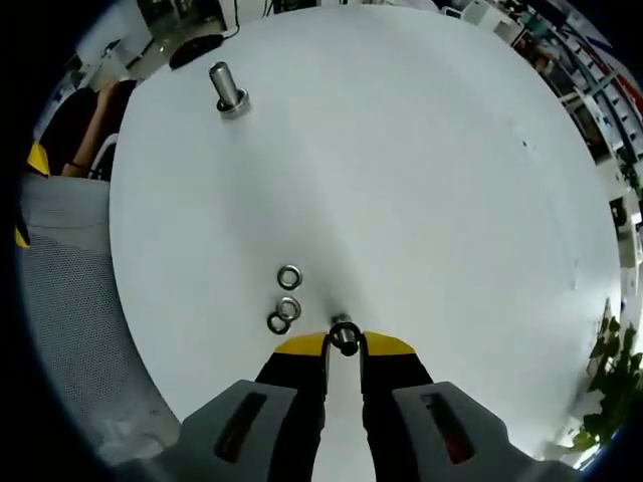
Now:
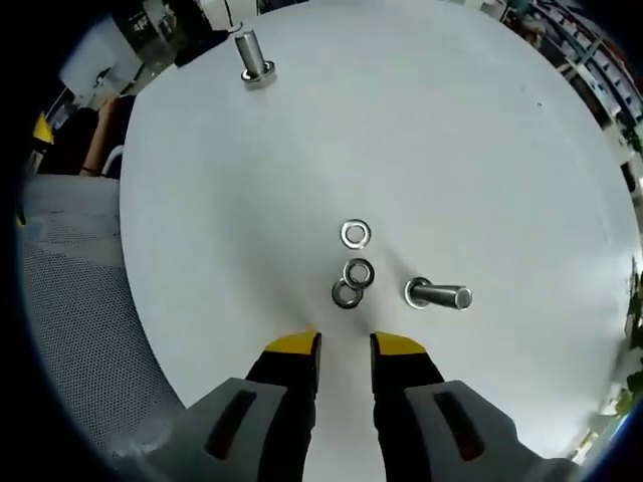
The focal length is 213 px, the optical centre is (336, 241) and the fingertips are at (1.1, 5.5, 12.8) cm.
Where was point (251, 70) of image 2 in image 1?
[225, 100]
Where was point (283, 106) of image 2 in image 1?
[255, 137]
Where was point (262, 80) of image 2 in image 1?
[236, 111]
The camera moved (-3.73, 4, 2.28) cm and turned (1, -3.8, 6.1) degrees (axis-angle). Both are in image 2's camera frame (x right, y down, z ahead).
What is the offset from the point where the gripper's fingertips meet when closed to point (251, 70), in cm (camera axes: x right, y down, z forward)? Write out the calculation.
In image 1: (225, 100)
Lens distortion: too large to triangulate
Estimated depth ≈ 14.4 cm
Right of the camera ≈ -8.2 cm
Down from the camera ≈ -16.6 cm
Offset = (right, down, depth) − fingertips = (-8.2, -16.6, 14.4) − (1.1, 5.5, 12.8) = (-9.3, -22.1, 1.6) cm
Would the fingertips close on that exact spot? no
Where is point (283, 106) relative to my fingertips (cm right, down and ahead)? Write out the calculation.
In image 1: (255, 137)
Lens distortion: too large to triangulate
Estimated depth ≈ 15.6 cm
Right of the camera ≈ -4.6 cm
Down from the camera ≈ -11.9 cm
Offset = (right, down, depth) − fingertips = (-4.6, -11.9, 15.6) − (1.1, 5.5, 12.8) = (-5.7, -17.4, 2.8) cm
Would the fingertips close on that exact spot? no
